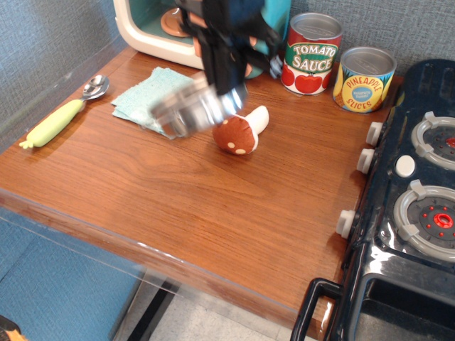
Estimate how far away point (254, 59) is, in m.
0.334
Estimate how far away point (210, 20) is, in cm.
33.2
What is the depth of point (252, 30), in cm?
32.1
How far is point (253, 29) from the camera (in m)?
0.322
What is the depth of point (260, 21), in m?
0.329
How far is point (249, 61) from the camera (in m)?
0.338
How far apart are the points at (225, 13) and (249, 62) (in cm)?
4.2
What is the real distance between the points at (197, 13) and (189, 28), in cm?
2.6
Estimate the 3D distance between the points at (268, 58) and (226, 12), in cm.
4.5
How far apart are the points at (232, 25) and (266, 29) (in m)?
0.026
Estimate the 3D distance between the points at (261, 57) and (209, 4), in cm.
5.5
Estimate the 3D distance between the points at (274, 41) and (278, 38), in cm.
0.4
